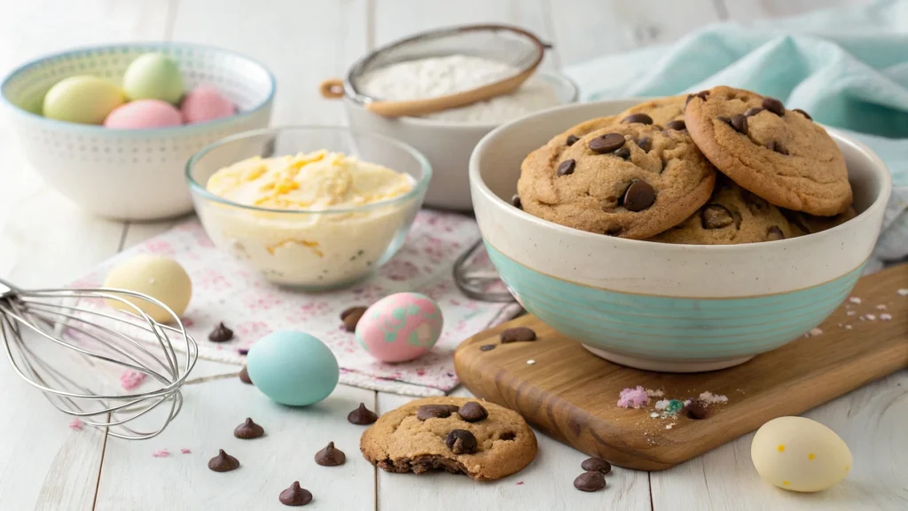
Input: Determine the distance from the chocolate chip cookie located at x=617, y=179 to the glass bowl of batter located at x=308, y=201.
Output: 25.7 cm.
Input: Tell me which of the chocolate chip cookie located at x=617, y=179 and the glass bowl of batter located at x=308, y=201 sits nearer to the lens.
Output: The chocolate chip cookie.
Input: In this image, which is closer: the floral patterned napkin located at x=326, y=308 or the cream colored egg located at x=800, y=454?
Output: The cream colored egg.
